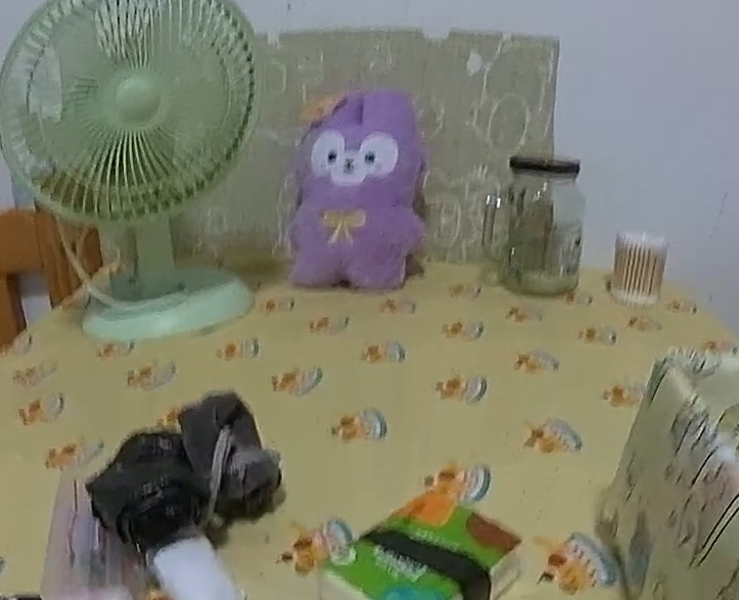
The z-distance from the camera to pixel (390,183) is 64.3 cm.
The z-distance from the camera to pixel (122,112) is 44.0 cm.
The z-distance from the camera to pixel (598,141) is 70.2 cm.
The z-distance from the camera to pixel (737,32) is 63.8 cm.
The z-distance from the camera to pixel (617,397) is 41.7 cm.
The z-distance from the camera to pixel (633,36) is 65.9 cm.
